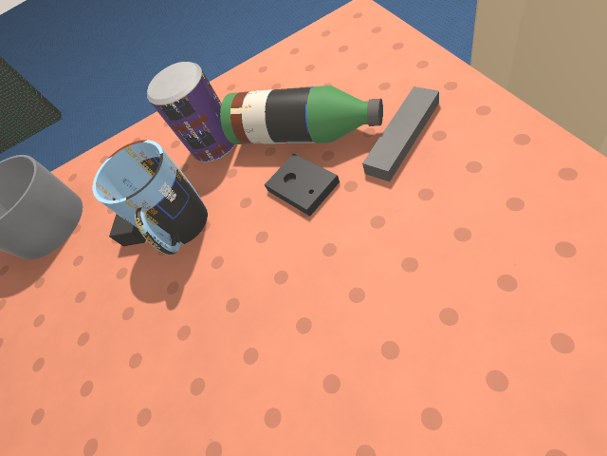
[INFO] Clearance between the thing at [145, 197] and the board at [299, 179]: 8.0 cm
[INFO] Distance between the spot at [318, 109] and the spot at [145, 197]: 20.8 cm
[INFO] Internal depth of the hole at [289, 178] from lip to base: 0.7 cm
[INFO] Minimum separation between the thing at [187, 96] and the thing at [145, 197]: 5.3 cm
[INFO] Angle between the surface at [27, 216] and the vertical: 2 deg
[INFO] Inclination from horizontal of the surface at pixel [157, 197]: 89 deg
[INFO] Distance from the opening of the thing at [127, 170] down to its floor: 10.1 cm
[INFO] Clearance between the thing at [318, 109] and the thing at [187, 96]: 0.6 cm
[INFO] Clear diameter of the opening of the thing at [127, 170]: 7.6 cm
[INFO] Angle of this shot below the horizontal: 55 deg
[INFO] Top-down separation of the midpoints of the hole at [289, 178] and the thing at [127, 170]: 15.0 cm
